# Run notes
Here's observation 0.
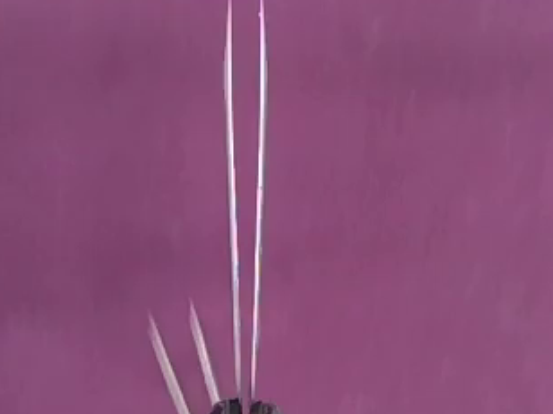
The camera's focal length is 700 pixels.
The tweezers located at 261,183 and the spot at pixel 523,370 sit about 4.4 inches from each other.
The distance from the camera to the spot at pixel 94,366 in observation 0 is 8.1 inches.
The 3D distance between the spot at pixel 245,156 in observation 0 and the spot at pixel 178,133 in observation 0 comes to 0.8 inches.
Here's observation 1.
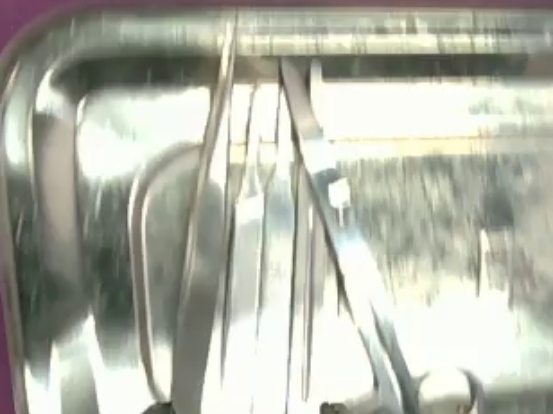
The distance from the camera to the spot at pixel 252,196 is 8.5 inches.
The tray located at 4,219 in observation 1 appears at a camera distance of 8.0 inches.
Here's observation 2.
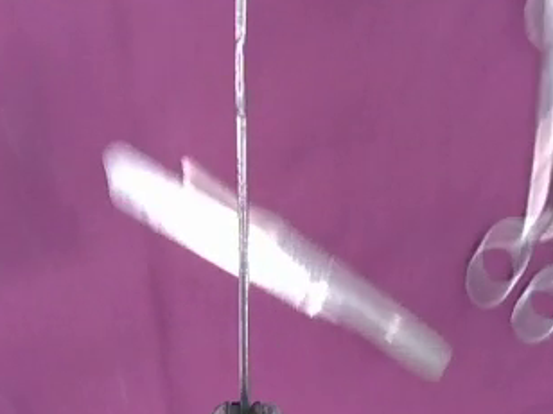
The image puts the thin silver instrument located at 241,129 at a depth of 9.4 inches.
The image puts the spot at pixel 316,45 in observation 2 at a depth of 9.4 inches.
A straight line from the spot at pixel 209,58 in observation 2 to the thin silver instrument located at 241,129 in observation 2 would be 1.0 inches long.
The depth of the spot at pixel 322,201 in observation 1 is 8.6 inches.
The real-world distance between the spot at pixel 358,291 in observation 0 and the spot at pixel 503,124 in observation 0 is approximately 2.5 inches.
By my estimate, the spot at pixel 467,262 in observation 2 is 10.9 inches from the camera.
